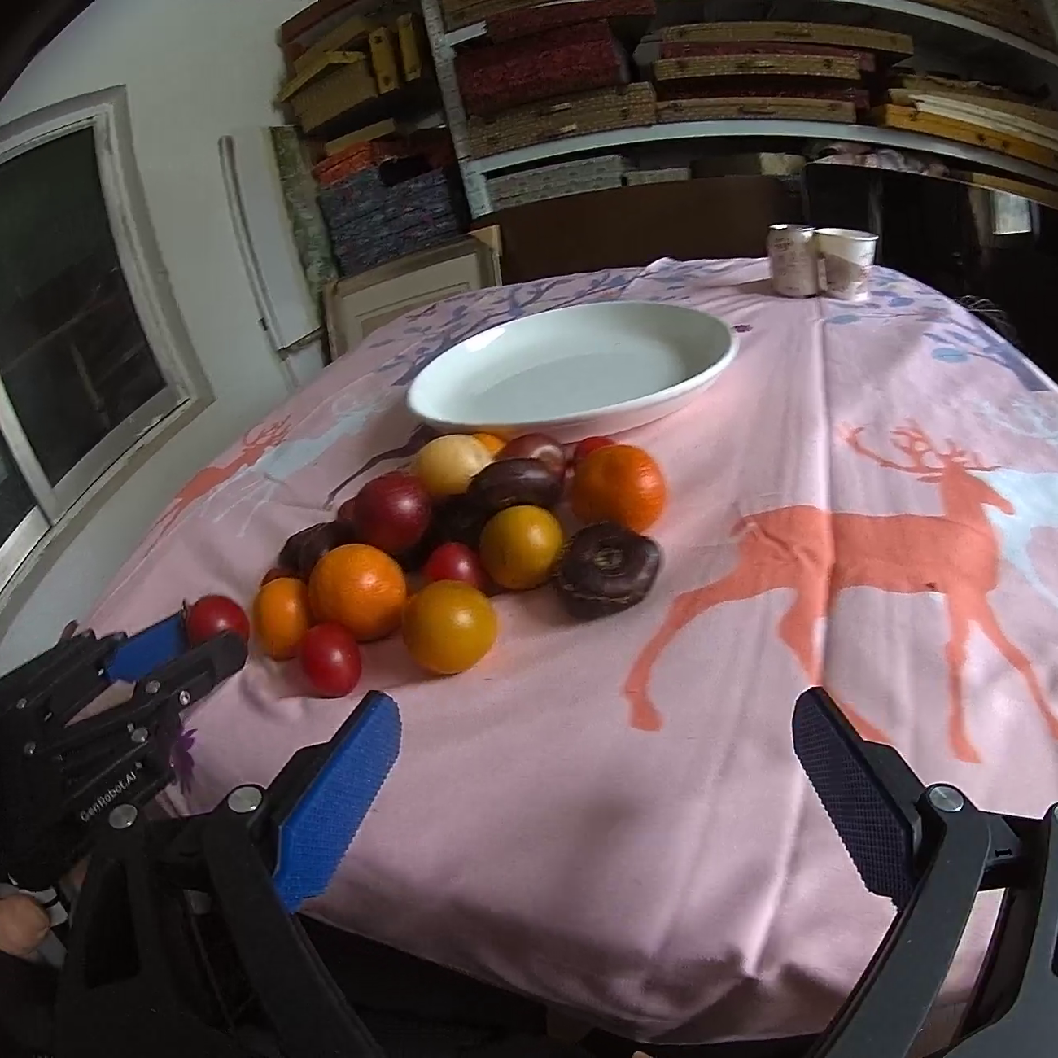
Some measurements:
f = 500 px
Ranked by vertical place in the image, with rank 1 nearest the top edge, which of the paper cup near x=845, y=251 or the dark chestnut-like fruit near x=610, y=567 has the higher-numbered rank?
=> The dark chestnut-like fruit
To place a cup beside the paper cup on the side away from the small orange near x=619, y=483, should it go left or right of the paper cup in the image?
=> Right
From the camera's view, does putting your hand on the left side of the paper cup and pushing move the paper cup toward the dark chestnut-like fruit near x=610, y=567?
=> No
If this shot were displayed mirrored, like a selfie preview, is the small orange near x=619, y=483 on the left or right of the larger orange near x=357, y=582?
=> Left
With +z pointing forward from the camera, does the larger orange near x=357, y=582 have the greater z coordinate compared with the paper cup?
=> No
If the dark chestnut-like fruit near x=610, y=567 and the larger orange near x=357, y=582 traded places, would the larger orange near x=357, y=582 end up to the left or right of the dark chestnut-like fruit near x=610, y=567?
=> Right
